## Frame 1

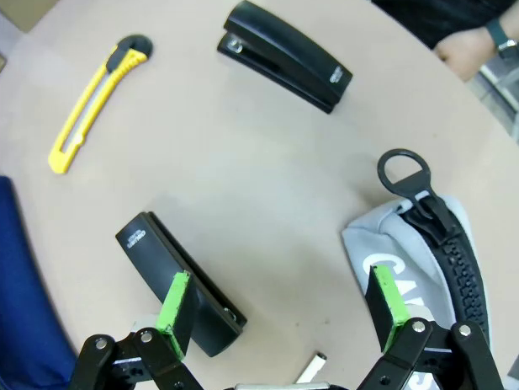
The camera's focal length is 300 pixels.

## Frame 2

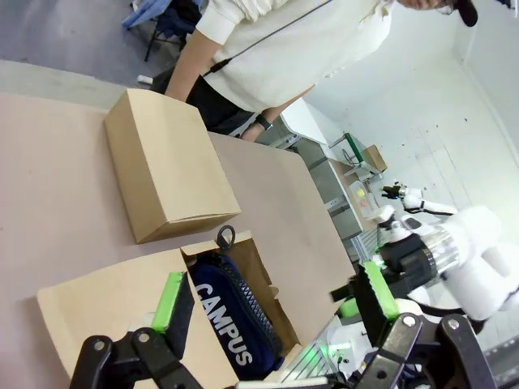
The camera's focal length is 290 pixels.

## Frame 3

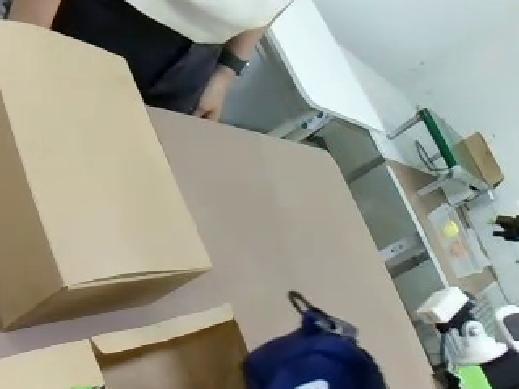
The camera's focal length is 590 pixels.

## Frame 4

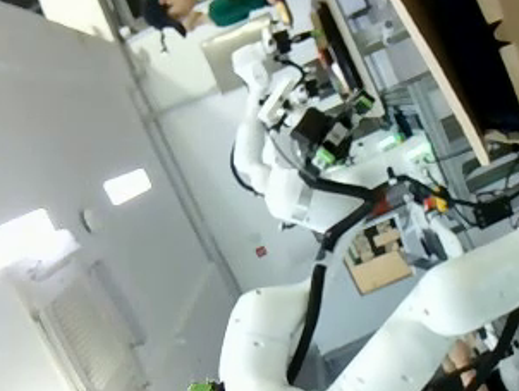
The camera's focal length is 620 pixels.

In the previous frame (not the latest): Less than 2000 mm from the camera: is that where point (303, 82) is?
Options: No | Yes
Yes
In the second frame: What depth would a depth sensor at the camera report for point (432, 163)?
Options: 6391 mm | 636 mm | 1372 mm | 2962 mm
2962 mm
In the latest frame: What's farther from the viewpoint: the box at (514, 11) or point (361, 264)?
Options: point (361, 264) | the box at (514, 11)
point (361, 264)
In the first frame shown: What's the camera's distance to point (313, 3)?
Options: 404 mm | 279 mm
279 mm
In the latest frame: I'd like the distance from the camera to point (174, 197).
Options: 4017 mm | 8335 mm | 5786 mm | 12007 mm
5786 mm
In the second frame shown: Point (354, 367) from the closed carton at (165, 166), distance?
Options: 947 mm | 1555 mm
947 mm
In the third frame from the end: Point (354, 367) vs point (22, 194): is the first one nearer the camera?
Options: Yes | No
No
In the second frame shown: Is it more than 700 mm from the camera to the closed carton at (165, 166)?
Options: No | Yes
No
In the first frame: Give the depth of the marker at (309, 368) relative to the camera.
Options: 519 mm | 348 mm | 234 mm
234 mm
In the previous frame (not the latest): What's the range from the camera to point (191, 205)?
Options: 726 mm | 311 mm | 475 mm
726 mm
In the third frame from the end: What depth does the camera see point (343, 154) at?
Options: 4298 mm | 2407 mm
2407 mm
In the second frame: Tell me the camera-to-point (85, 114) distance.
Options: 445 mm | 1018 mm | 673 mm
445 mm
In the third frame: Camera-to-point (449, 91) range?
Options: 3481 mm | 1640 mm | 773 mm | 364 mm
3481 mm
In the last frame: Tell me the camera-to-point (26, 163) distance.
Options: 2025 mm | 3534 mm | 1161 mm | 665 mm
3534 mm
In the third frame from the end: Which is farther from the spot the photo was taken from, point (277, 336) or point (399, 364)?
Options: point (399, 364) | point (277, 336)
point (277, 336)
